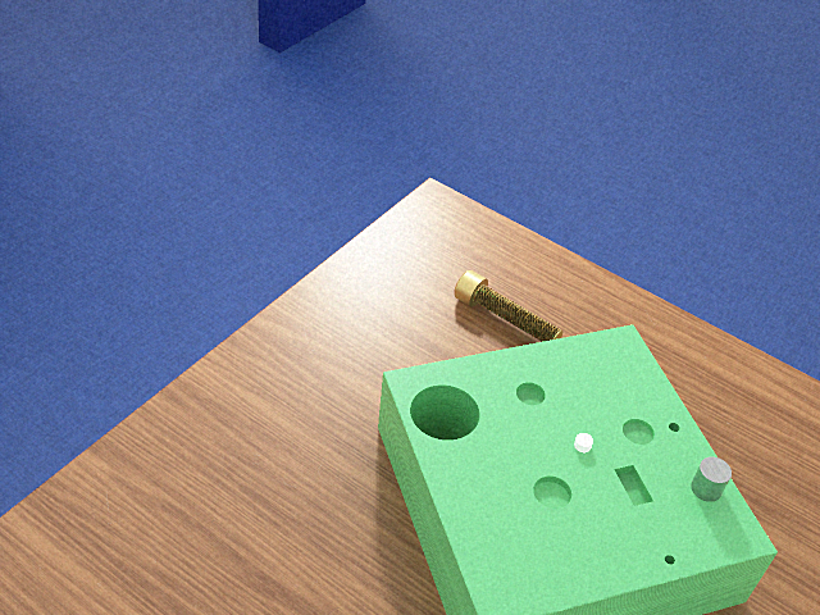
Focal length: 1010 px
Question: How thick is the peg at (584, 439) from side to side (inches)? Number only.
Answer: 0.4

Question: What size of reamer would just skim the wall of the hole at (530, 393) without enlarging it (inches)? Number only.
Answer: 0.7

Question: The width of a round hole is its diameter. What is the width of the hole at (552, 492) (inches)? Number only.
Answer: 0.9

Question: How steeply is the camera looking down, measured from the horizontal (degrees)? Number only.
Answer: 45

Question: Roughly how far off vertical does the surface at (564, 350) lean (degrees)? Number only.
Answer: 90

